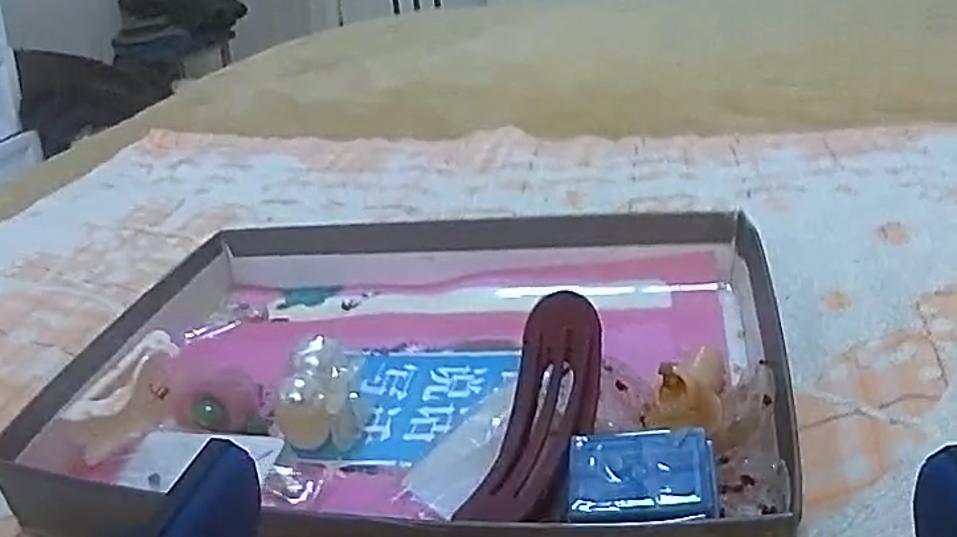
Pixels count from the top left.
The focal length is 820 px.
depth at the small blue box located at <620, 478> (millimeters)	226
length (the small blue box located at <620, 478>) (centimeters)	4
